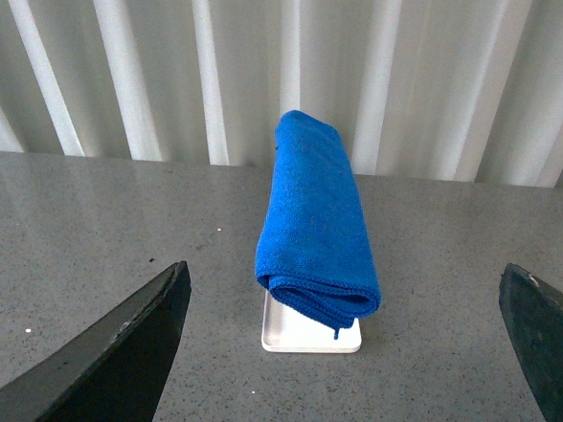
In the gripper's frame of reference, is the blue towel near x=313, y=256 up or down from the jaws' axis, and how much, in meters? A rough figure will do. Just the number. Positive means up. -0.13
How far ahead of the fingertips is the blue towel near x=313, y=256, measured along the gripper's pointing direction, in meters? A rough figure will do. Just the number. 0.17
